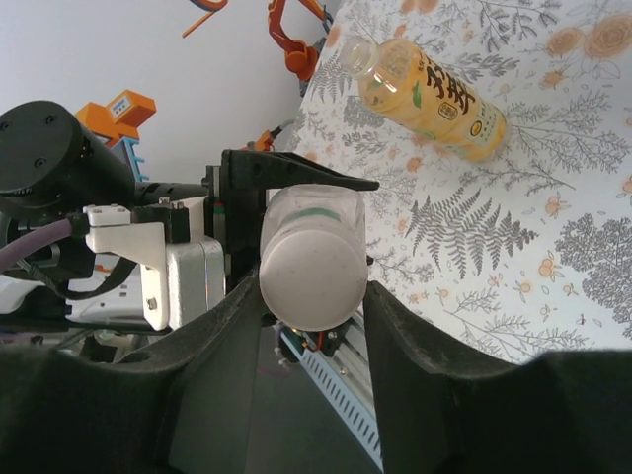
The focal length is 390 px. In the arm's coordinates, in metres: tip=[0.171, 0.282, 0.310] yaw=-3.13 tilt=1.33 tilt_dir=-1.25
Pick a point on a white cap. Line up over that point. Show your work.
White cap: at (314, 271)
Spot straight below the gripper: (313, 285)
Error right in the picture ~ 0.014 m
Error up in the picture ~ 0.002 m
Picture right, in the arm's axes = (cos(yaw), sin(yaw)) = (cos(-3.13), sin(-3.13)) = (-1.000, -0.012)
Picture up, in the arm's axes = (-sin(yaw), cos(yaw)) = (0.012, -1.000)
Move = error right * picture right + error up * picture up = 0.014 * (-1.000, -0.012) + 0.002 * (0.012, -1.000) = (-0.014, -0.002) m
Target = tip + move = (0.171, 0.282) + (-0.014, -0.002) = (0.157, 0.280) m
Distance to move = sqrt((-0.014)**2 + (-0.002)**2) = 0.014 m
Already lined up (within 0.02 m)? 0.014 < 0.02, so yes
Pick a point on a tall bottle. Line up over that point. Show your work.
Tall bottle: at (405, 86)
Spot straight below the gripper: (313, 285)
Error right in the picture ~ -0.042 m (as if seen from straight overhead; perspective puts the point's pixel right of the landing spot)
Error up in the picture ~ 0.185 m
Picture right, in the arm's axes = (cos(yaw), sin(yaw)) = (cos(-3.13), sin(-3.13)) = (-1.000, -0.012)
Picture up, in the arm's axes = (-sin(yaw), cos(yaw)) = (0.012, -1.000)
Move = error right * picture right + error up * picture up = -0.042 * (-1.000, -0.012) + 0.185 * (0.012, -1.000) = (0.044, -0.184) m
Target = tip + move = (0.171, 0.282) + (0.044, -0.184) = (0.215, 0.098) m
Distance to move = sqrt(0.044**2 + (-0.184)**2) = 0.189 m
Already lined up (within 0.02 m)? 0.189 >= 0.02, so no
